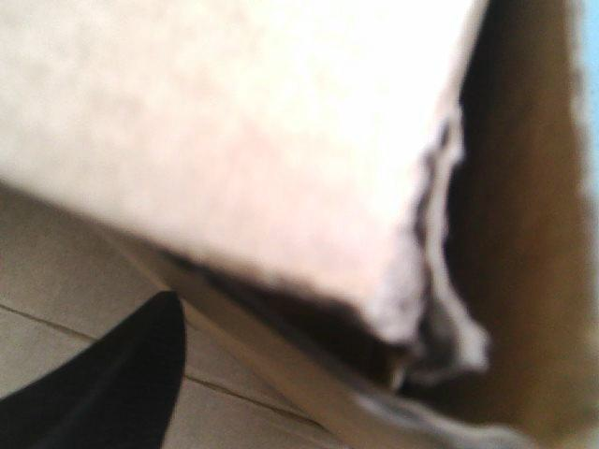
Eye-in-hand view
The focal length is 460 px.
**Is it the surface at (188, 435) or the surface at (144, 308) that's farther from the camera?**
The farther one is the surface at (188, 435).

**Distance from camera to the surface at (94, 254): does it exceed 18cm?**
yes

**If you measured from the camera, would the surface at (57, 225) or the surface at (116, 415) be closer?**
The surface at (116, 415) is nearer the lens.

